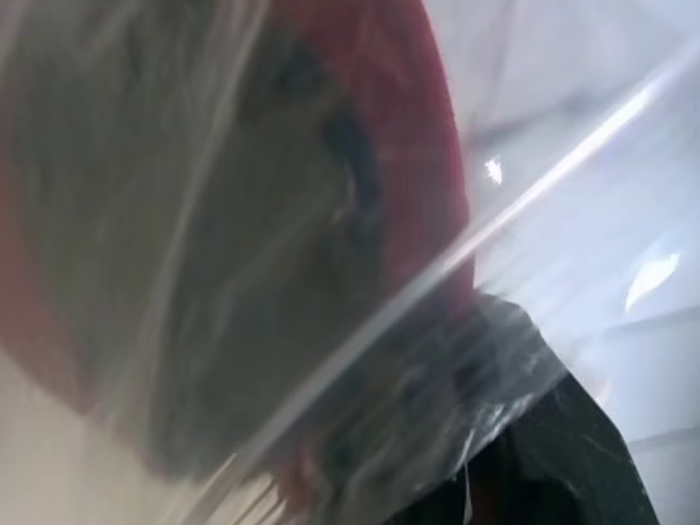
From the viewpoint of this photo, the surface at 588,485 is 5.9 cm away.
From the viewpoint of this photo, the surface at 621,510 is 5.8 cm away.
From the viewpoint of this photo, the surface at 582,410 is 6.7 cm away.
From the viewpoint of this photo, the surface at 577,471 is 6.0 cm away.
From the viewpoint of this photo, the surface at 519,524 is 6.0 cm away.
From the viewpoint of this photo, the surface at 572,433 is 6.4 cm away.
